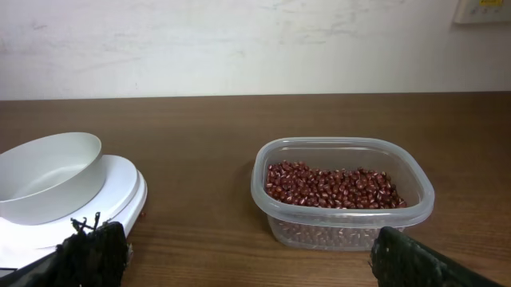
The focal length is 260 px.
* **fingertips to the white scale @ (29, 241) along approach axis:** 11.2 cm
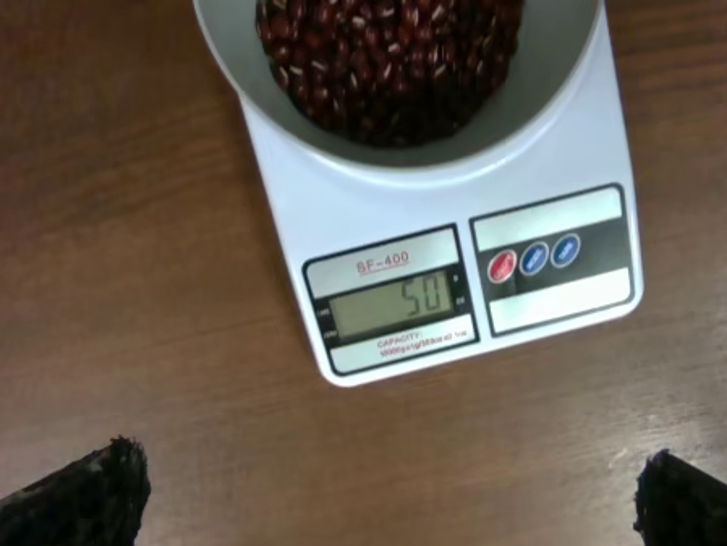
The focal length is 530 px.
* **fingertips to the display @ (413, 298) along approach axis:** 13.5 cm
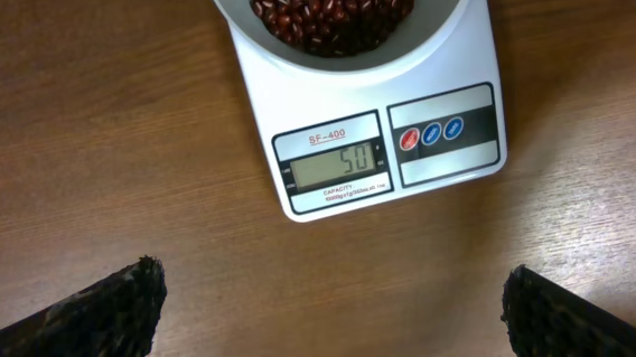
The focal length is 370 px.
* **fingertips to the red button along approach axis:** 14.2 cm
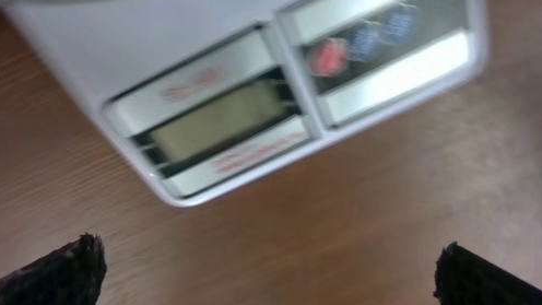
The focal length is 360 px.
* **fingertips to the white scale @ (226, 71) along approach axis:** 5.8 cm
